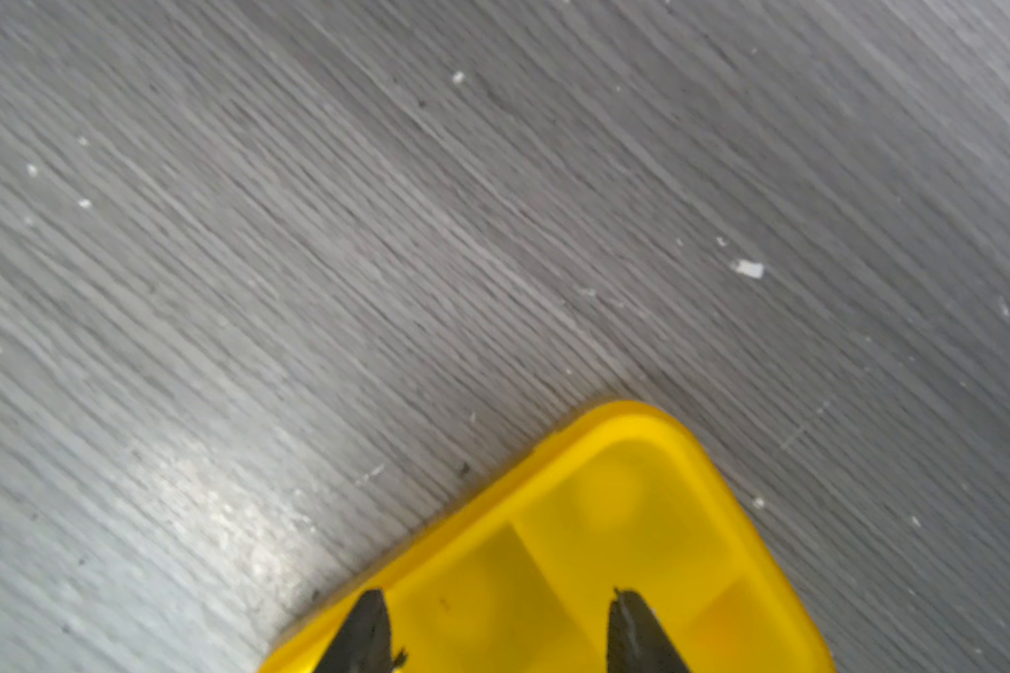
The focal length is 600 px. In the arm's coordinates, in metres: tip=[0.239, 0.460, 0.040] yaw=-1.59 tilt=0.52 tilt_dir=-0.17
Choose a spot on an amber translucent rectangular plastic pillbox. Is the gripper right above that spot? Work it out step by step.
Amber translucent rectangular plastic pillbox: pixel (658, 543)
Going straight down, the gripper lands at: (519, 586)
Error right in the picture: about 0.025 m
Error up in the picture: about 0.006 m
Picture right, in the arm's axes = (cos(yaw), sin(yaw)) = (cos(-1.59), sin(-1.59)) = (-0.019, -1.000)
Picture up, in the arm's axes = (-sin(yaw), cos(yaw)) = (1.000, -0.019)
Move = error right * picture right + error up * picture up = 0.025 * (-0.019, -1.000) + 0.006 * (1.000, -0.019) = (0.006, -0.025) m
Target = tip + move = (0.239, 0.460) + (0.006, -0.025) = (0.245, 0.435) m
Distance to move = sqrt(0.006^2 + (-0.025)^2) = 0.026 m
Lined up (within 0.02 m)? 0.026 >= 0.02, so no
